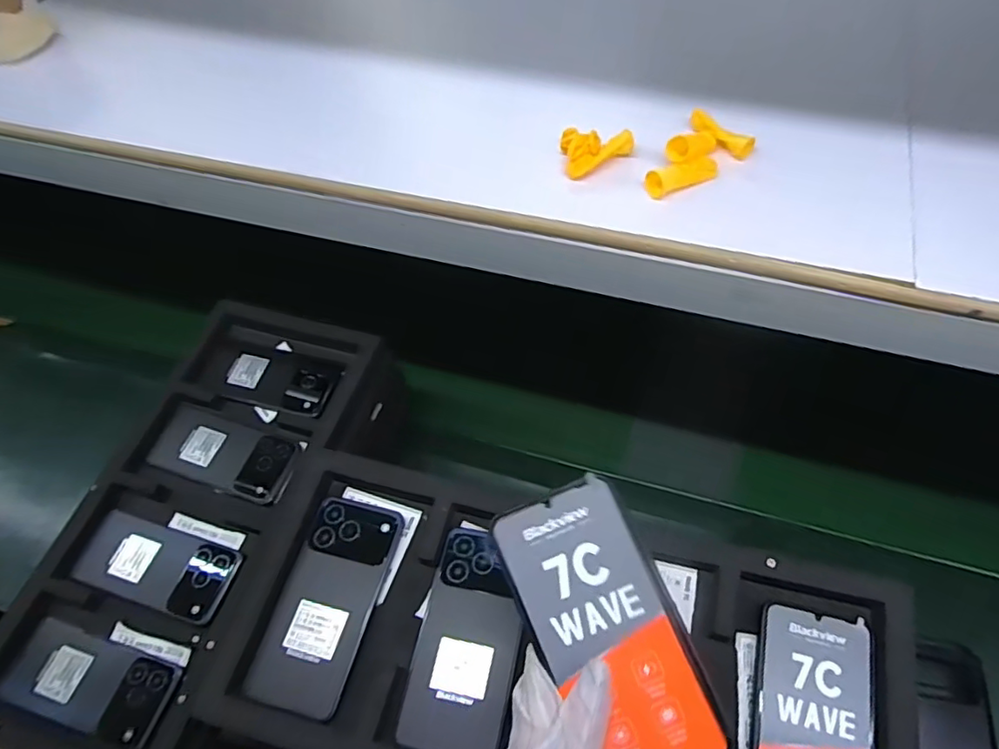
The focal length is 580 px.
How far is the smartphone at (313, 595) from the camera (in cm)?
46.0
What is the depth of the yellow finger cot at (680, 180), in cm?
44.9
